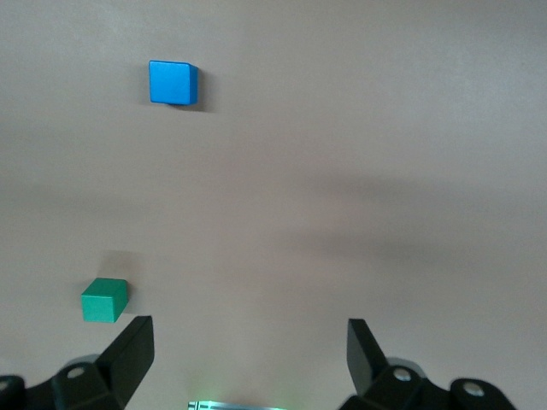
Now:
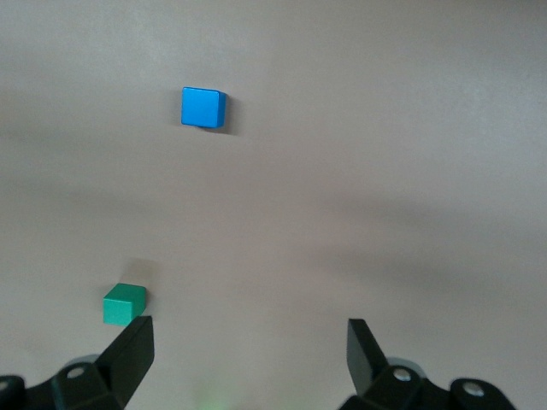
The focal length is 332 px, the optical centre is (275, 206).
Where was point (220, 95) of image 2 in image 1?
[191, 68]
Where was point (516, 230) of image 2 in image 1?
[501, 196]
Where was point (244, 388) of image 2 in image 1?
[238, 374]
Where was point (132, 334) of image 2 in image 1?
on the gripper
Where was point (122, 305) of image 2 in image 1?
[102, 300]
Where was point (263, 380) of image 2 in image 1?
[256, 364]
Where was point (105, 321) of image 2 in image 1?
[86, 319]
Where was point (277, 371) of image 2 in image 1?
[270, 355]
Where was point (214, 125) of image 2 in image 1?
[186, 101]
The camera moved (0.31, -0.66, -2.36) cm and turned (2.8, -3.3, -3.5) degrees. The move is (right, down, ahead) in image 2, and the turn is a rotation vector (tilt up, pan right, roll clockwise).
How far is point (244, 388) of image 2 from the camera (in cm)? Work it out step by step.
Match in image 1: (238, 374)
Lens distortion: small
With the camera's turn undone = (238, 374) rotated by (-2.8, 3.3, 3.5) degrees = (246, 392)
Disparity in y = 392 - 388 = 4 px, too small to triangulate
Estimated depth ≈ 62.9 cm
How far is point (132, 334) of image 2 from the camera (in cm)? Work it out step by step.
Match in image 1: it moves with the camera, so can't triangulate
Estimated depth ≈ 13.0 cm
